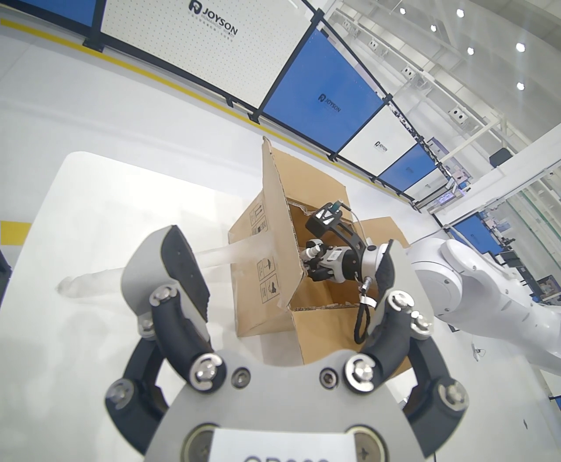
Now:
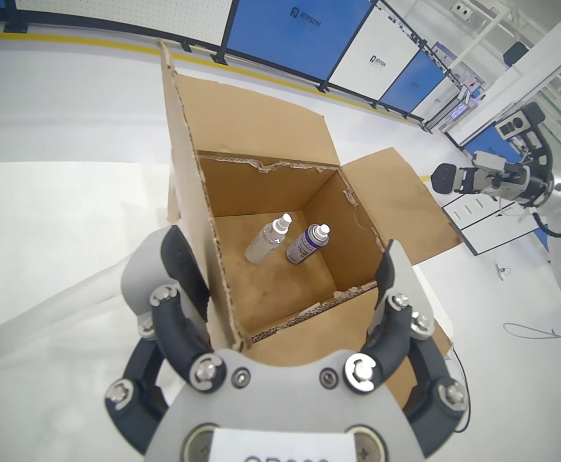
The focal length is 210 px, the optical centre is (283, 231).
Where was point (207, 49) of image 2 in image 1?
[246, 108]
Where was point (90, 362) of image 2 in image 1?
hidden
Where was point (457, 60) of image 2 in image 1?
[449, 155]
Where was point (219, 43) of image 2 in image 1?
[257, 107]
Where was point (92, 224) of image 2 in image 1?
[179, 223]
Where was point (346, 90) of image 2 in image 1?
[352, 163]
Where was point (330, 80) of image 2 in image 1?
[340, 153]
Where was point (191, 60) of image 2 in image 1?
[232, 114]
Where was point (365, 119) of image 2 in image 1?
[364, 189]
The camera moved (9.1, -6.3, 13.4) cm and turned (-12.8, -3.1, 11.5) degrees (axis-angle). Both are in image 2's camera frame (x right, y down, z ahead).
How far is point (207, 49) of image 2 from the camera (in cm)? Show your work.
Same point in image 1: (246, 108)
Lens distortion: too large to triangulate
Depth ≈ 181.2 cm
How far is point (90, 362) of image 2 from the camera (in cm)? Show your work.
Same point in image 1: hidden, so can't triangulate
Depth ≈ 24.1 cm
